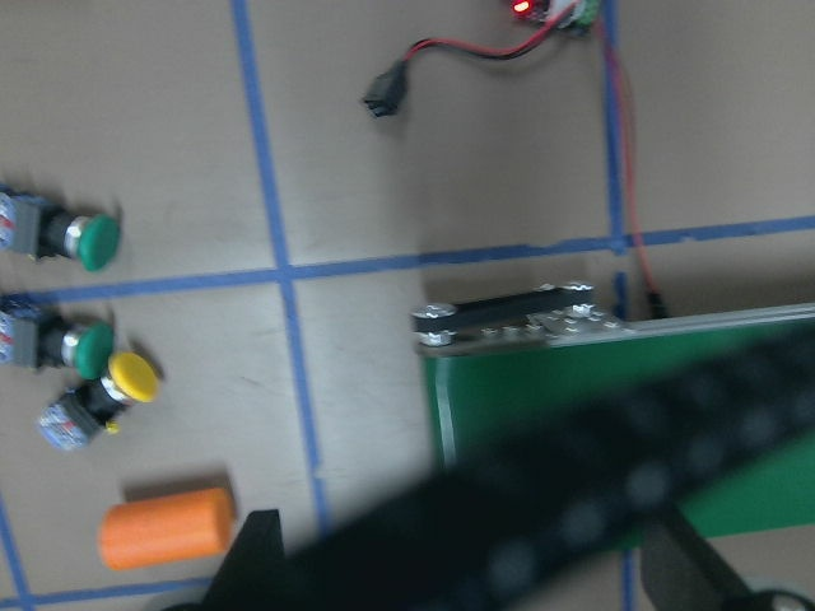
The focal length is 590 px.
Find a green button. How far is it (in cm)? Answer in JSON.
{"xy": [99, 234], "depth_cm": 36.7}
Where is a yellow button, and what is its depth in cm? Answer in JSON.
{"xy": [134, 376], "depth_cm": 38.6}
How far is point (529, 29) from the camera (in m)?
0.365
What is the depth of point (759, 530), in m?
0.379
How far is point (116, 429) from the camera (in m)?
0.403
